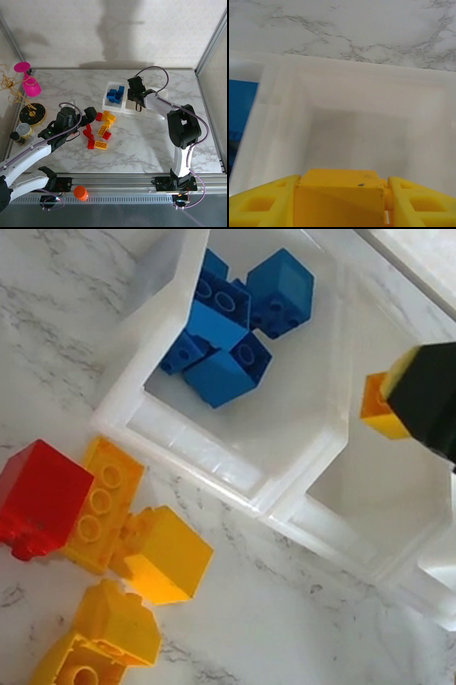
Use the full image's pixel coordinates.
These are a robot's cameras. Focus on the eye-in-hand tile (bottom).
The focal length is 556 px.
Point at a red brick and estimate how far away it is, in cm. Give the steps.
Location: (34, 498)
Opposite edges: (11, 548), (61, 455)
Size in pixels = sqrt((61 - 11)^2 + (548 - 455)^2) = 106 px
Actual size: about 4.8 cm
Distance from the camera = focal length * actual size / size in pixels = 556 * 4.8 / 106 = 25.2 cm
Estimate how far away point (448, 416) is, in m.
0.28
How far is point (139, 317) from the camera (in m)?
0.28
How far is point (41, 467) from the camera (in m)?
0.24
